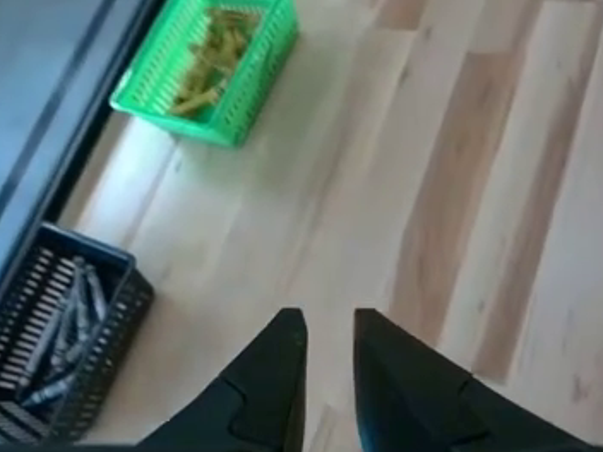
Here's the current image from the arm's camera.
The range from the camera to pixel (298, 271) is 0.403 m.
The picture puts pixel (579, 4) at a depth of 0.406 m.
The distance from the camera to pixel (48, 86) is 2.062 m.
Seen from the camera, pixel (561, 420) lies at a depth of 0.308 m.
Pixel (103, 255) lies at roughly 0.417 m from the camera.
